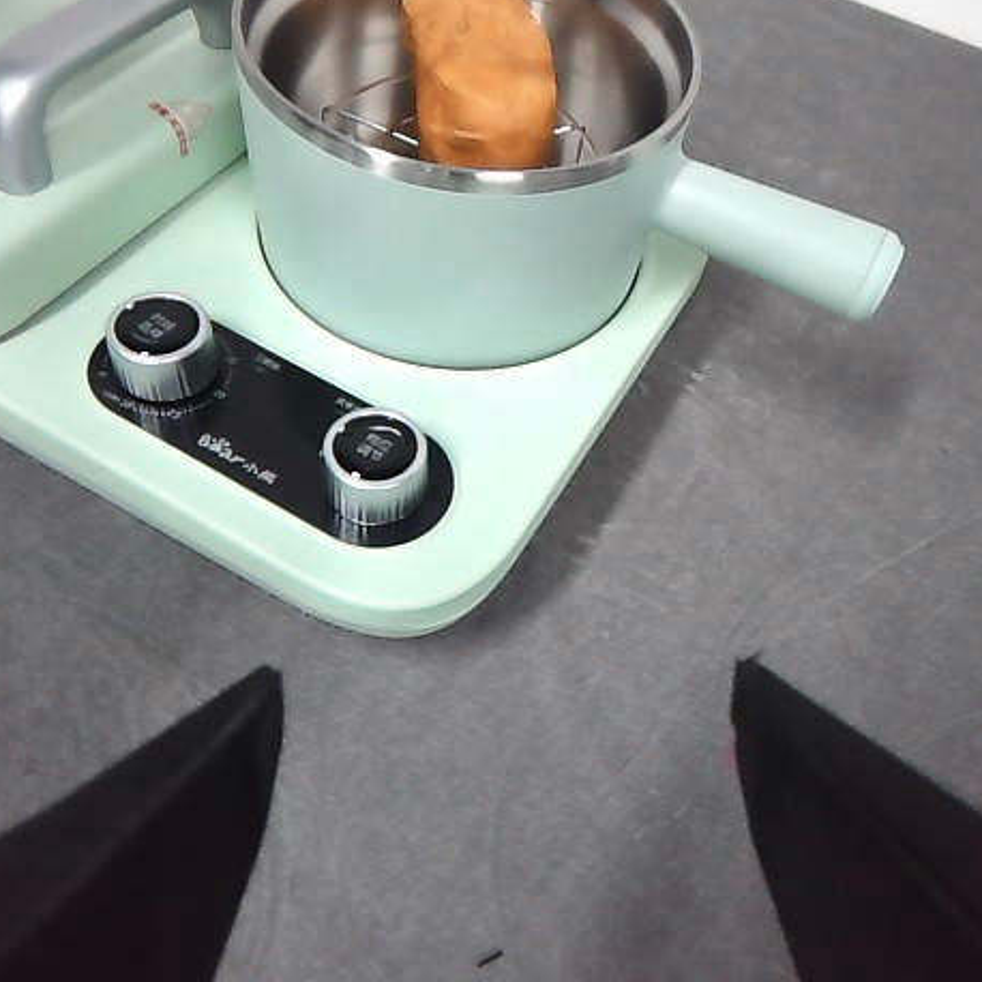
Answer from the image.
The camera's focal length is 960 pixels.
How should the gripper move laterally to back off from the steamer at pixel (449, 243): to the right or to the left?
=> right
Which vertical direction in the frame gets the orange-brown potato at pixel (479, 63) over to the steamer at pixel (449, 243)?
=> down
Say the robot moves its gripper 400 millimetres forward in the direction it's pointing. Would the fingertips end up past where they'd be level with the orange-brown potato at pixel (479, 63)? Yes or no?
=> yes
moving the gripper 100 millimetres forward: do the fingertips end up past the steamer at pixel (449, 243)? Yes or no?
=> no
